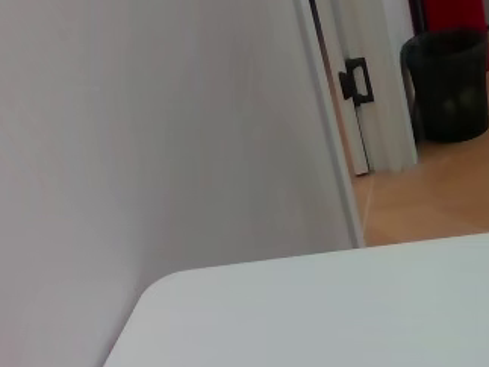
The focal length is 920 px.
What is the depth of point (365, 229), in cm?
227.7
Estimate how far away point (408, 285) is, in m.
0.634
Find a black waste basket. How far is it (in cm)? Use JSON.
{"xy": [445, 61], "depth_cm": 242.6}
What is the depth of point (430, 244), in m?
0.675
